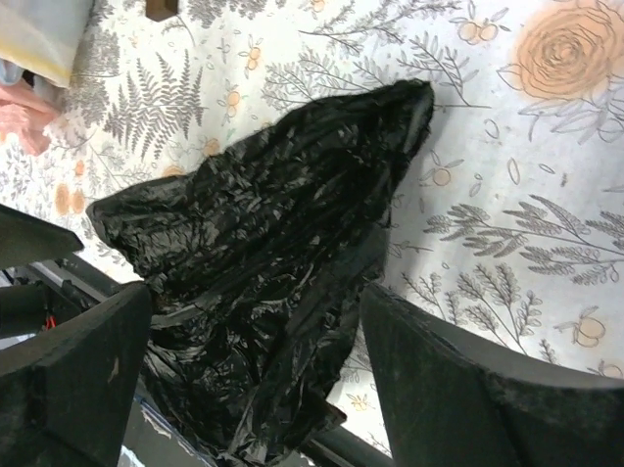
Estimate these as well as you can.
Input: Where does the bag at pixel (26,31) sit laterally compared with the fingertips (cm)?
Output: left 21.8
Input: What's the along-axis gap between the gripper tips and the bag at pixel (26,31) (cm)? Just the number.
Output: 32.4
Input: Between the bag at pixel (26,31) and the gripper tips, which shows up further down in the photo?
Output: the gripper tips
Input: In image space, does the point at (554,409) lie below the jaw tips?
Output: yes
